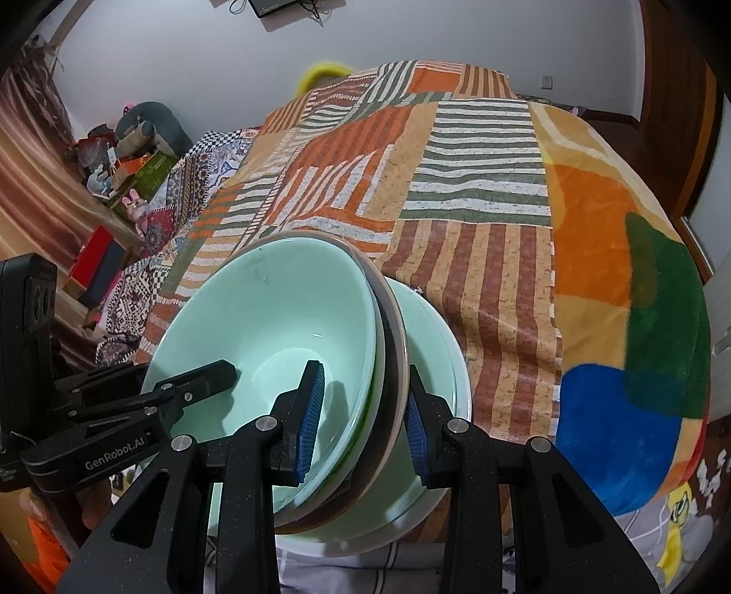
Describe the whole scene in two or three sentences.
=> Black gripper jaws are positioned around a tilted stack of dishes, with a pale mint-green bowl facing the camera and another pale green dish beneath. The dishes rest in front of a surface covered by patchwork fabric with stripes and blocks of orange, brown, green and white. Behind it are a plain pale wall, a curtain and assorted items on the left, and a dark wooden doorway on the right.
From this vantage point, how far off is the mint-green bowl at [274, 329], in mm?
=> around 166 mm
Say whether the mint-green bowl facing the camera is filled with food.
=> No, it's empty.
